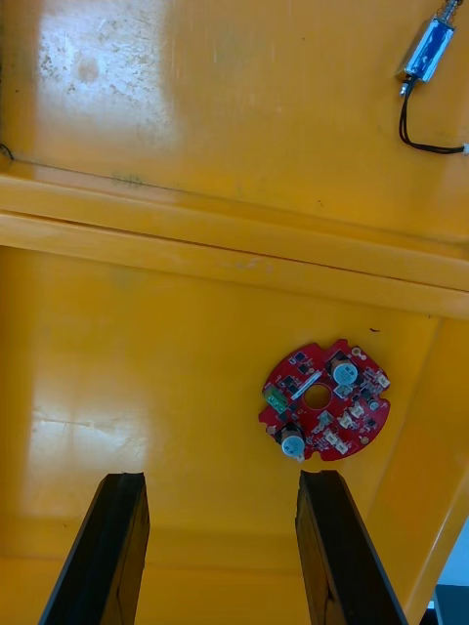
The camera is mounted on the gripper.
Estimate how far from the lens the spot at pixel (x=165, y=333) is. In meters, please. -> around 0.261 meters
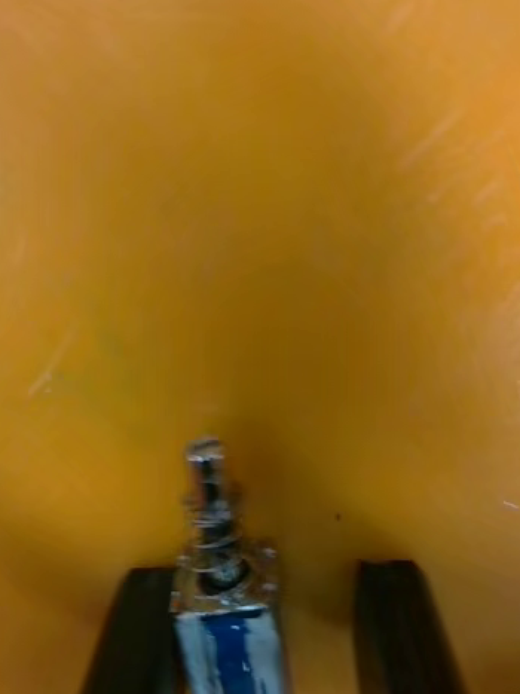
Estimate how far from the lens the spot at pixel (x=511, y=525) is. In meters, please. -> around 0.095 meters
